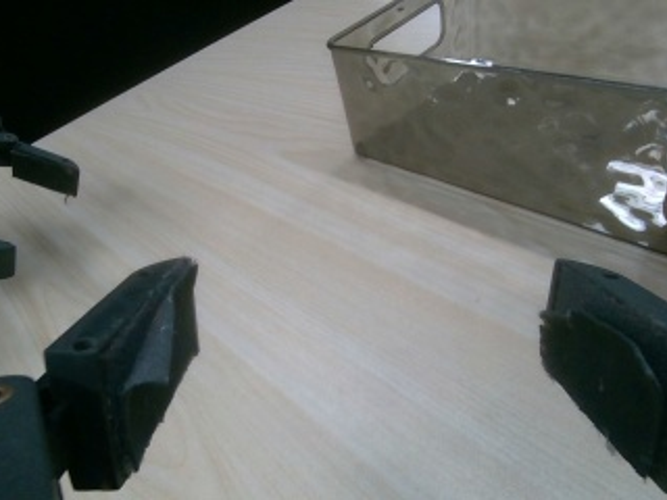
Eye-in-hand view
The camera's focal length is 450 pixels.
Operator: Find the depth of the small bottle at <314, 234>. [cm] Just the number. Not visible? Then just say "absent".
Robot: absent
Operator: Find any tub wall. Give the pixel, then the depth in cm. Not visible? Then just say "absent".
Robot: <511, 126>, 20.9 centimetres
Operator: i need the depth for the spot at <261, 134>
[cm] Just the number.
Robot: 36.3
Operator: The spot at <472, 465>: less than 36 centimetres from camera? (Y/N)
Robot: Y
